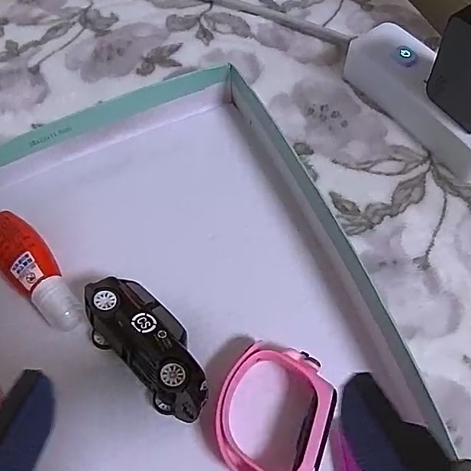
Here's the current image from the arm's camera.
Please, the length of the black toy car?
It measures roughly 2.8 in.

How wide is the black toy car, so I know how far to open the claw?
I'd put it at 1.1 in.

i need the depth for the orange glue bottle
Its depth is about 9.0 in.

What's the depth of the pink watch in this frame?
The camera is 7.0 in from the pink watch.

